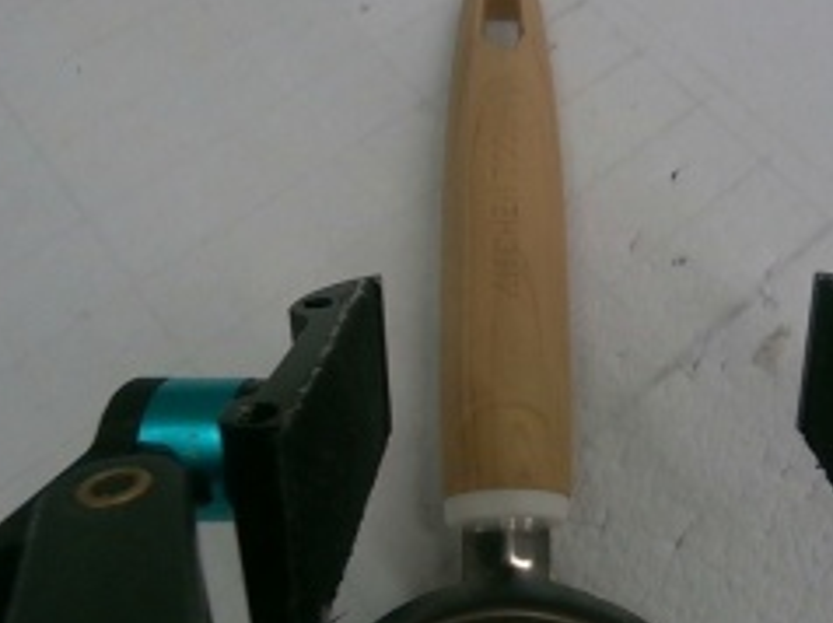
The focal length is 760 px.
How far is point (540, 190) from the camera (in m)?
0.14
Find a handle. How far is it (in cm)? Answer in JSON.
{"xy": [505, 232], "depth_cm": 13.6}
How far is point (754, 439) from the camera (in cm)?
13.9
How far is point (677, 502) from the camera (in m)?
0.13
